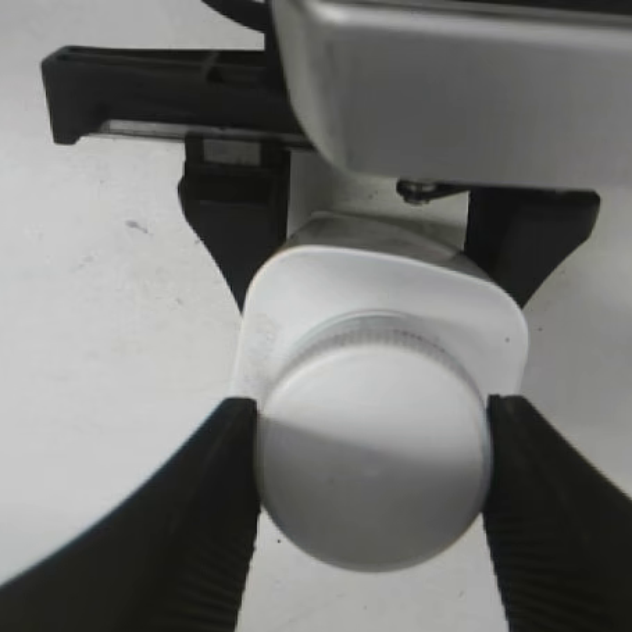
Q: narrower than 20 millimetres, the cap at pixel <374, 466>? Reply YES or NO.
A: NO
